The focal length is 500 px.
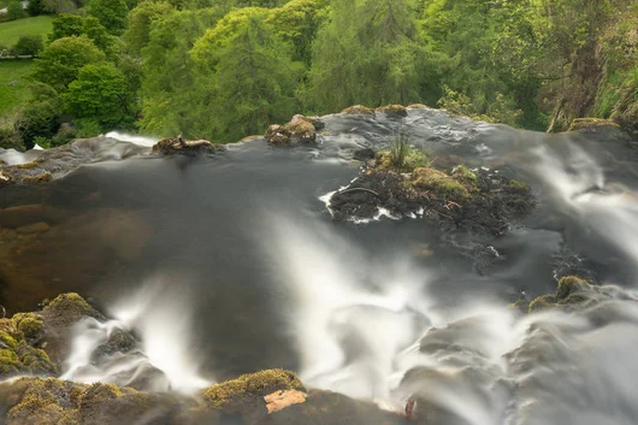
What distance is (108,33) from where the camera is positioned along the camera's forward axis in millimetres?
54224

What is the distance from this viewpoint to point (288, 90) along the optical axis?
25.2 metres

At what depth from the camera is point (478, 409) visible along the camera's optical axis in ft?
22.3

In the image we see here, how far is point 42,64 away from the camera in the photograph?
137 feet

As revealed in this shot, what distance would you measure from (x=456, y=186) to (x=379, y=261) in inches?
121

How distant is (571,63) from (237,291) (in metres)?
15.3

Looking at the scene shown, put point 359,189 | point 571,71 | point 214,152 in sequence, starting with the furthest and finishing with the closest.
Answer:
point 571,71 → point 214,152 → point 359,189

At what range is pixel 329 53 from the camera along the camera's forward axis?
76.4 ft

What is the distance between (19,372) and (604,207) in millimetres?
12356

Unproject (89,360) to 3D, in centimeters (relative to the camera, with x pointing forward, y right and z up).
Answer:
(769, -352, -228)

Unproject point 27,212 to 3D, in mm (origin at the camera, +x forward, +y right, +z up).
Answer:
(12193, -7065, -3)

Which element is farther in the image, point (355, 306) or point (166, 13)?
point (166, 13)

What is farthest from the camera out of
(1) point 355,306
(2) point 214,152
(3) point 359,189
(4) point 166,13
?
(4) point 166,13

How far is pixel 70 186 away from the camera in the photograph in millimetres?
13322

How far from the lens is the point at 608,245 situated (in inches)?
416

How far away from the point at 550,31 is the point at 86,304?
16.7 m

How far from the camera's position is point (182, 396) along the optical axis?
699 cm

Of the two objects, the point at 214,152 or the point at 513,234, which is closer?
the point at 513,234

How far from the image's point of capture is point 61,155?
14.9 m

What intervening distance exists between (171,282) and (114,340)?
6.06 feet

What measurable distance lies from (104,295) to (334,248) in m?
4.70

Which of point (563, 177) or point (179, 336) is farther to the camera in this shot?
point (563, 177)

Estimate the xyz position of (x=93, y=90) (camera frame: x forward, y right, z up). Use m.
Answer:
(36.83, -16.50, 8.89)
